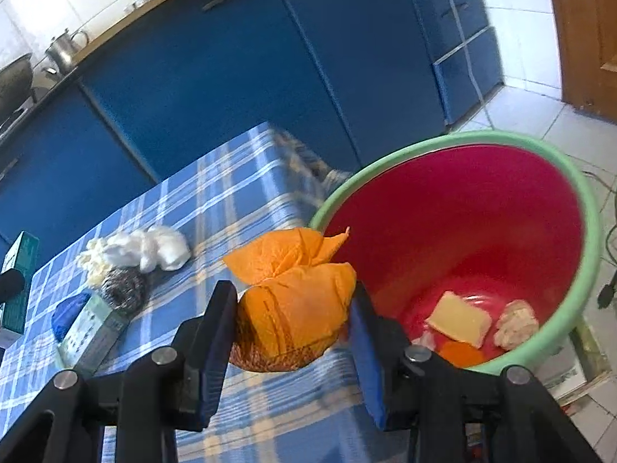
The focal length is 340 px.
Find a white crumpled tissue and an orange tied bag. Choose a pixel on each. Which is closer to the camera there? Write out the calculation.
White crumpled tissue: at (150, 249), depth ≈ 29.9 cm
Orange tied bag: at (294, 308), depth ≈ 10.6 cm
Comparison: 10.6 < 29.9
Answer: orange tied bag
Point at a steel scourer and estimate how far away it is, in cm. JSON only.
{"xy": [123, 288], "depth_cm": 28.6}
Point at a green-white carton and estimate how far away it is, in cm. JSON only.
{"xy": [94, 329], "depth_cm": 27.1}
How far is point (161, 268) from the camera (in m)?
0.334
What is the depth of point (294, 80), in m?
0.775
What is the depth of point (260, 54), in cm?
71.0
